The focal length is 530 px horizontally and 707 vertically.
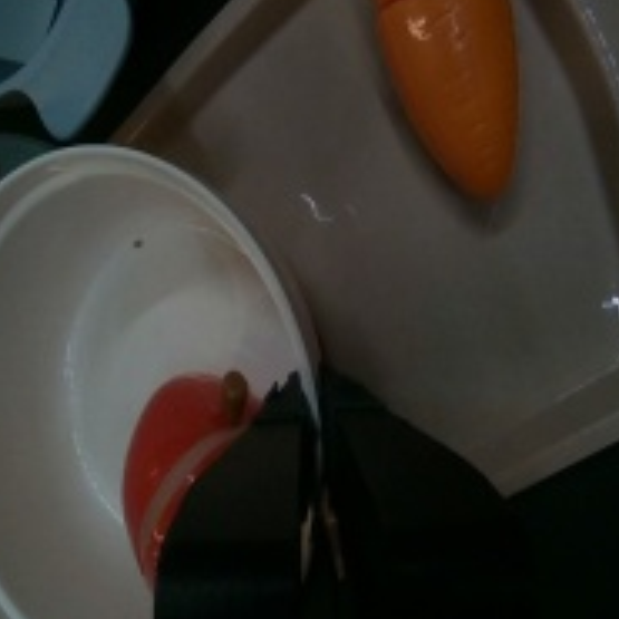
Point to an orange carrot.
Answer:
(443, 25)

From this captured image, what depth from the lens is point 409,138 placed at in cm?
19.8

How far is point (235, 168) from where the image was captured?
0.709 feet

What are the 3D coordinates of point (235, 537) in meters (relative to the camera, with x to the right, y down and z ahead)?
(-0.010, 0.024, 0.073)

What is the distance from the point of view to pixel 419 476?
0.09 metres

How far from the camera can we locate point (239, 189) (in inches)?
8.49

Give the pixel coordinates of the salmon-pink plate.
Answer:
(493, 276)

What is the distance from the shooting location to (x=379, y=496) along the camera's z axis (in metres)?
0.08

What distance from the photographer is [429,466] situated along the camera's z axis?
89mm

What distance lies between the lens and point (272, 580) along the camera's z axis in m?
0.07

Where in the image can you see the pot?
[92, 409]

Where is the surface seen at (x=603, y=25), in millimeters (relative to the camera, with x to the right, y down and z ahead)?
(94, -68, 173)

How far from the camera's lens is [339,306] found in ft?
0.69
